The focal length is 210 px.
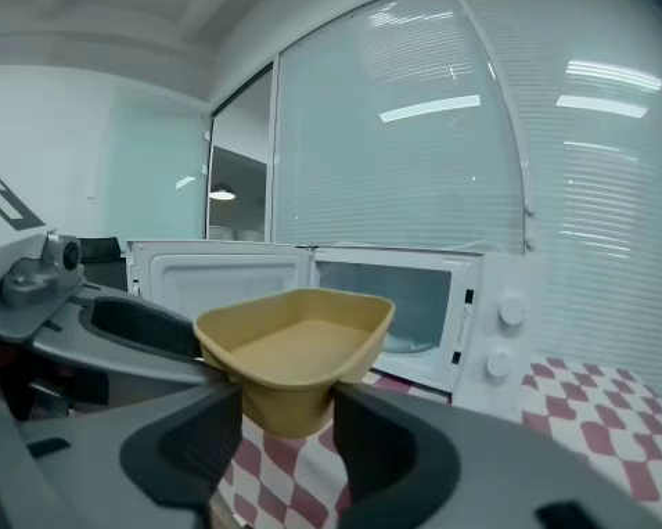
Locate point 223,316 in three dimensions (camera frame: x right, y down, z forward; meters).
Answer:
(-0.082, 0.040, 0.144)

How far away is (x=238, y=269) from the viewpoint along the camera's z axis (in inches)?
13.39

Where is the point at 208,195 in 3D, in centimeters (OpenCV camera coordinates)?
(-103.0, -62.0, 157.4)

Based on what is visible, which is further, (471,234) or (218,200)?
(218,200)

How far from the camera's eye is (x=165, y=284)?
241mm

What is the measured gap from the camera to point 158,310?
0.116 m

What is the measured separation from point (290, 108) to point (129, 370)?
131.9cm

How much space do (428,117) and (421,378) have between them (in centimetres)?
81.6

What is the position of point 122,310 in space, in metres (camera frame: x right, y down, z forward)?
(-0.140, 0.030, 0.096)

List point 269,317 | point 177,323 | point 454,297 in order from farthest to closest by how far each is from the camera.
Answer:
1. point 454,297
2. point 269,317
3. point 177,323

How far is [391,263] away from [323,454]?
31.5 cm

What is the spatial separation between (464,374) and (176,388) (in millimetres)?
370

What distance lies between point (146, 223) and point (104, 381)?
172.9 cm

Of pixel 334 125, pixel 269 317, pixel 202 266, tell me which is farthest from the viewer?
pixel 334 125

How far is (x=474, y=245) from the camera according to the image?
2.024 feet

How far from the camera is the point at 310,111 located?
3.067 ft

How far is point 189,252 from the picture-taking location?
266 mm

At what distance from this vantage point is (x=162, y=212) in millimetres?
1273

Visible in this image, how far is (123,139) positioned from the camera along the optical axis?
0.974 meters

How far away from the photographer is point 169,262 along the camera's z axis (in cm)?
24.2

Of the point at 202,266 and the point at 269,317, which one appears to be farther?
the point at 202,266

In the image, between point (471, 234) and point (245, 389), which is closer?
point (245, 389)
